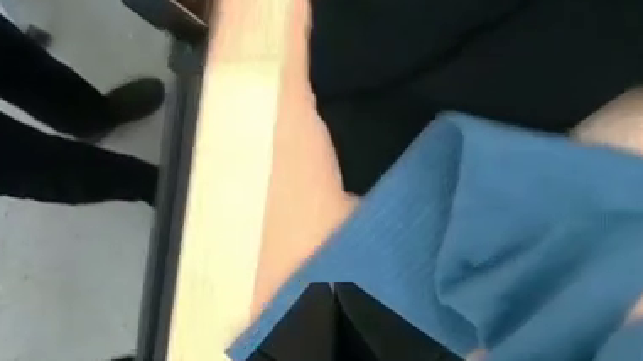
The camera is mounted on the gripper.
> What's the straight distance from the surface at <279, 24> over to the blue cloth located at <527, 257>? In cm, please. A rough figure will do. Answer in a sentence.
A string stretched from the surface at <279, 24> to the blue cloth located at <527, 257> would measure 17 centimeters.
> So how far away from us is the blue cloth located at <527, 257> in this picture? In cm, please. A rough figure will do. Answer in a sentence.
Along the camera's viewing axis, the blue cloth located at <527, 257> is 23 centimeters out.
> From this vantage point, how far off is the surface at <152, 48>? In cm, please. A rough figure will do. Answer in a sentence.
In camera coordinates, the surface at <152, 48> has a depth of 130 centimeters.
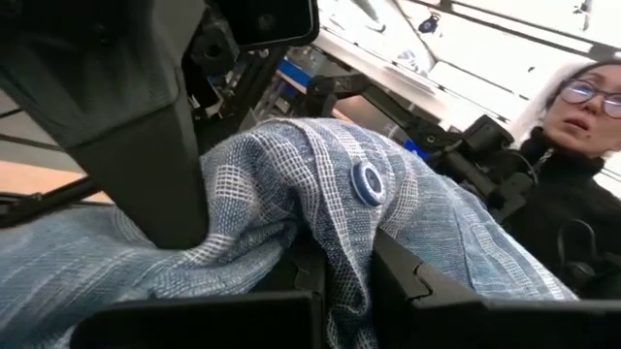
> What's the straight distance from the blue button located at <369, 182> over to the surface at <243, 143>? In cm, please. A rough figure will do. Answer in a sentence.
A string stretched from the blue button located at <369, 182> to the surface at <243, 143> would measure 3 centimeters.
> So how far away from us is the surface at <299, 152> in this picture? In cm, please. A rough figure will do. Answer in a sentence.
Along the camera's viewing axis, the surface at <299, 152> is 8 centimeters out.
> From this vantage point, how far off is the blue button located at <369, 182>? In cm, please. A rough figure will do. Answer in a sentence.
In camera coordinates, the blue button located at <369, 182> has a depth of 8 centimeters.
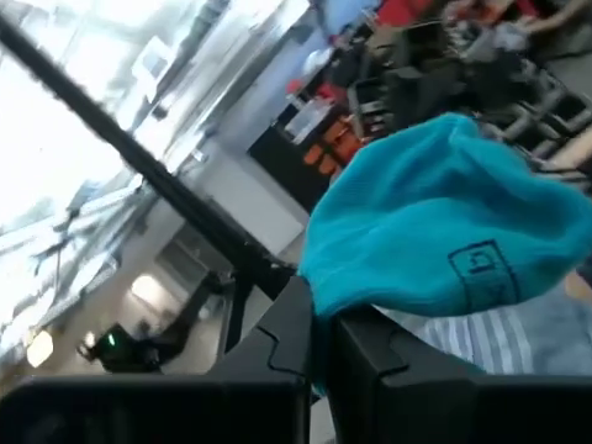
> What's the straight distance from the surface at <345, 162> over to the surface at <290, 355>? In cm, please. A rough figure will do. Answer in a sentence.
A string stretched from the surface at <345, 162> to the surface at <290, 355> would measure 261 centimeters.
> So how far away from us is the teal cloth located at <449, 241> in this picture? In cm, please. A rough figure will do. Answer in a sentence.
Along the camera's viewing axis, the teal cloth located at <449, 241> is 10 centimeters out.
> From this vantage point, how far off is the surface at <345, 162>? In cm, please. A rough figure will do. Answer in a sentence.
In camera coordinates, the surface at <345, 162> has a depth of 262 centimeters.
